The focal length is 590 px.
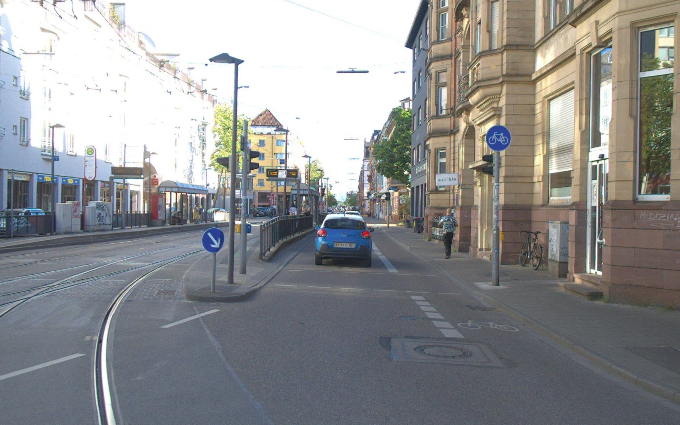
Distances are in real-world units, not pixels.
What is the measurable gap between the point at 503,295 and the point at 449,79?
22451 mm

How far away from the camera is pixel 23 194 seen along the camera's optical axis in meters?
42.3

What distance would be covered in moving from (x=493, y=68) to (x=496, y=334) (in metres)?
13.3

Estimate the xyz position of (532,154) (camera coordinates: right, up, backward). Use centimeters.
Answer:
(591, 171, -1818)

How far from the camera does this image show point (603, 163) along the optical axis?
11.8 metres

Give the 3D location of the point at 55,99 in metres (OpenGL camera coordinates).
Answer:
(-19.35, 7.31, -40.58)

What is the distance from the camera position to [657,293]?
996 cm

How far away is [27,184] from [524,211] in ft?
104

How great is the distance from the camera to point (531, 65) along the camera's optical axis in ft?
59.7

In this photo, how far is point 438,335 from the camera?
6959 millimetres

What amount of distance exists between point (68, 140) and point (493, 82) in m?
33.7

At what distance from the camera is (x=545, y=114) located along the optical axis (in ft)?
57.2

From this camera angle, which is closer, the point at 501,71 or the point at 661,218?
the point at 661,218

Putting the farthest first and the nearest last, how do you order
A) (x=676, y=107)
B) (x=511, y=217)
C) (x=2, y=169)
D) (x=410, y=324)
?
1. (x=2, y=169)
2. (x=511, y=217)
3. (x=676, y=107)
4. (x=410, y=324)

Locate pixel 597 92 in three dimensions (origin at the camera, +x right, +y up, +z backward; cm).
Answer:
(531, 236, -1218)

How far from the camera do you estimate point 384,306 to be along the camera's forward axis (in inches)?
355

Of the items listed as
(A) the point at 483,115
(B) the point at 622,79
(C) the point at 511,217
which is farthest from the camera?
(A) the point at 483,115

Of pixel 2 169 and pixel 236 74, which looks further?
pixel 2 169

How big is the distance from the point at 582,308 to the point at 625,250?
225 cm

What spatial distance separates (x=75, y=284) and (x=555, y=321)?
323 inches

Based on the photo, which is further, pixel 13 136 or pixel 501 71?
pixel 13 136

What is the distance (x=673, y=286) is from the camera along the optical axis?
9.84 metres

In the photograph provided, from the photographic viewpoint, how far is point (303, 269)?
1513 centimetres
